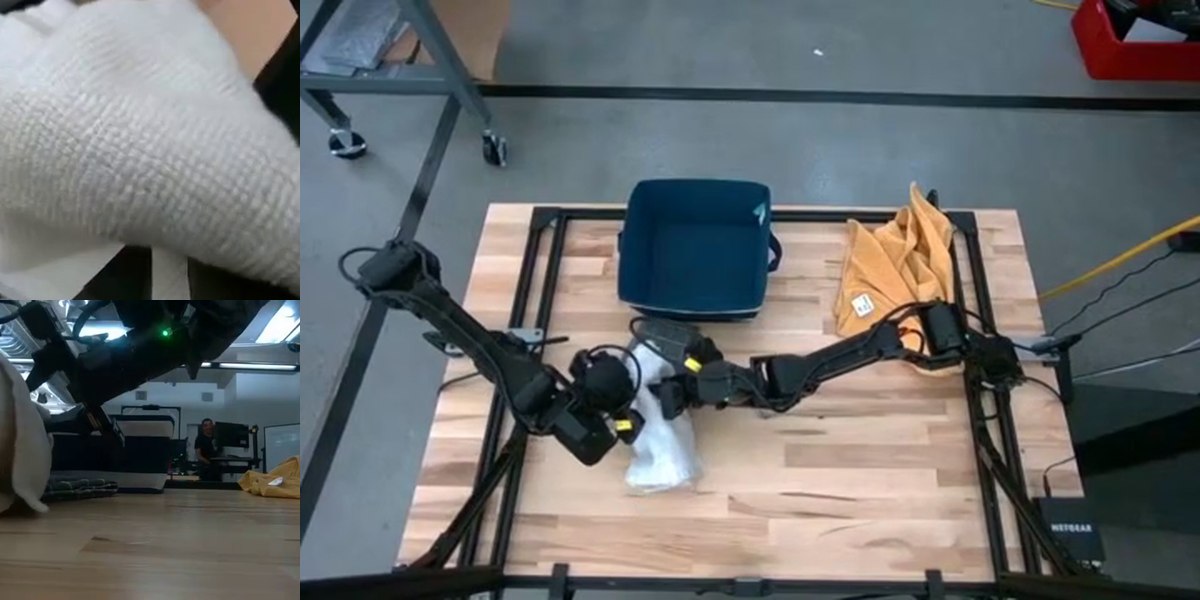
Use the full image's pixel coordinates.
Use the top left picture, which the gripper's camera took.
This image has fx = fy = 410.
**Question:** Depth of point (204, 96) from the viewer? A rough figure will do.
**Answer:** 0.09 metres

**Question:** Camera-to-point (197, 152) range? A rough figure will do.
**Answer:** 0.08 metres

**Question:** please estimate depth for point (124, 133)
A rough figure will do.
**Answer:** 0.08 metres

**Question:** If I drew a straight line from point (124, 133) to point (78, 76), how long would it be? A rough figure will do.
**Answer:** 0.02 metres

**Question:** Under 0.14 metres from the camera, point (78, 76)? Yes or no?
**Answer:** yes

**Question:** What's the depth to point (192, 178)? A rough figure will do.
**Answer:** 0.08 metres

**Question:** What depth does the camera see point (81, 129) at? A rough figure will do.
**Answer:** 0.08 metres

